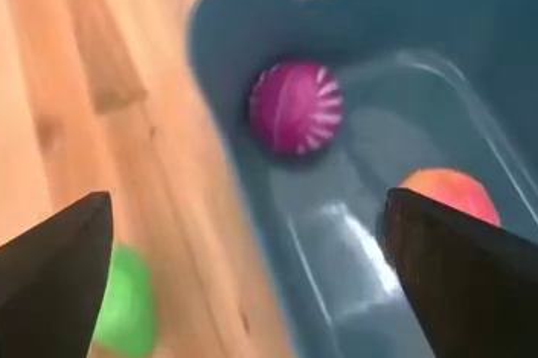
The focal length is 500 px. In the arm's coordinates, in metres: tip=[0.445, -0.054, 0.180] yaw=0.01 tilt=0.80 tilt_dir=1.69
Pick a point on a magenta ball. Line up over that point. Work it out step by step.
Magenta ball: pixel (294, 99)
Spot straight below the gripper: (260, 295)
Offset right in the picture ~ 0.024 m
Offset up in the picture ~ 0.097 m
Picture right, in the arm's axes = (cos(yaw), sin(yaw)) = (cos(0.01), sin(0.01)) = (1.000, 0.010)
Picture up, in the arm's axes = (-sin(yaw), cos(yaw)) = (-0.010, 1.000)
Move = offset right * picture right + offset up * picture up = 0.024 * (1.000, 0.010) + 0.097 * (-0.010, 1.000) = (0.023, 0.097) m
Target = tip + move = (0.445, -0.054) + (0.023, 0.097) = (0.468, 0.043) m
Length of the move = sqrt(0.023**2 + 0.097**2) = 0.100 m
Already lined up (within 0.02 m)? 0.100 >= 0.02, so no
